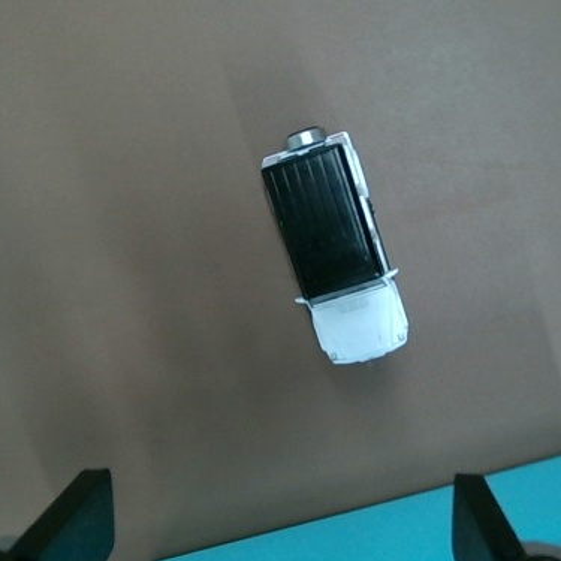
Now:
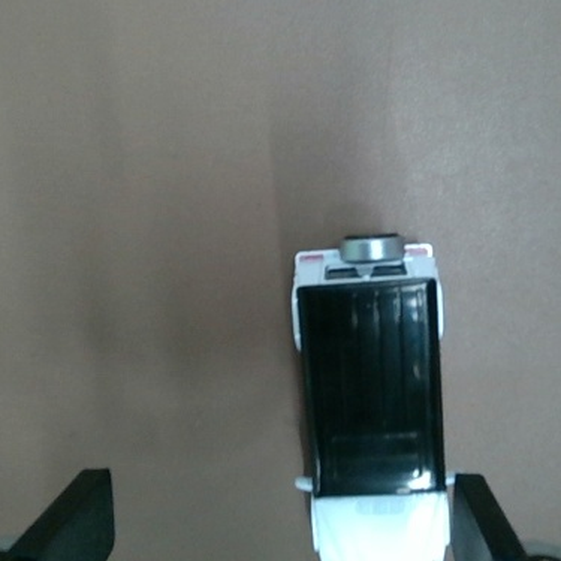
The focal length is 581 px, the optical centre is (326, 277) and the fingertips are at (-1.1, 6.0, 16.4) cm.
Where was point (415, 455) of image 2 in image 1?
[359, 257]
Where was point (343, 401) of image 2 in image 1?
[305, 232]
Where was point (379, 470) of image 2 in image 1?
[339, 271]
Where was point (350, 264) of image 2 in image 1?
[293, 152]
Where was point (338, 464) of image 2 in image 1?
[313, 274]
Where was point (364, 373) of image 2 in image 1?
[313, 211]
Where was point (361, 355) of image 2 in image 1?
[309, 200]
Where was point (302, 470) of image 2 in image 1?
[300, 291]
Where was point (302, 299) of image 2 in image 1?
[265, 177]
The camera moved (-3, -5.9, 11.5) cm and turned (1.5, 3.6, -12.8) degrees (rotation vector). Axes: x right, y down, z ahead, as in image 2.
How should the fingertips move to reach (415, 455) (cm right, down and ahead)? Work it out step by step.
Same point in image 1: (359, 257)
Lens distortion: small
With the camera's turn undone = (359, 257) rotated by (-1.5, -3.6, 12.8) degrees = (325, 276)
Shift in y = 276 - 455 = -179 px
Pixels from centre = 276 - 277 = -1 px
Depth = (focal length · move down - pixels from centre · move ahead) / shift = (581 · (-5.9) - (-1) · 11.5) / (-179) = (-3427.9 - (-11.5)) / (-179) = -3416.4 / (-179) = 19.1 cm
Right of the camera = (x - centre x) · depth / focal length = (415 - 326) · 19.1 / 581 = 2.9 cm
Down from the camera = (y - centre y) · depth / focal length = (455 - 277) · 19.1 / 581 = 5.9 cm
Offset = (right, down, depth) - fingertips = (2.9, 5.9, 19.1) - (-1.1, 6.0, 16.4) = (4.0, -0.1, 2.7) cm
If I closed now, would that point be between the fingertips? no
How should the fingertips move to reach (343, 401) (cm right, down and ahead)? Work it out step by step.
Same point in image 1: (305, 232)
Lens distortion: small
With the camera's turn undone = (305, 232) rotated by (-1.5, -3.6, 12.8) degrees = (278, 239)
Shift in y = 239 - 401 = -162 px
Pixels from centre = 239 - 277 = -38 px
Depth = (focal length · move down - pixels from centre · move ahead) / shift = (581 · (-5.9) - (-38) · 11.5) / (-162) = (-3427.9 - (-437)) / (-162) = -2990.9 / (-162) = 18.5 cm
Right of the camera = (x - centre x) · depth / focal length = (343 - 326) · 18.5 / 581 = 0.5 cm
Down from the camera = (y - centre y) · depth / focal length = (401 - 277) · 18.5 / 581 = 3.9 cm
Offset = (right, down, depth) - fingertips = (0.5, 3.9, 18.5) - (-1.1, 6.0, 16.4) = (1.6, -2.1, 2.1) cm
If I closed now, would that point be between the fingertips? no
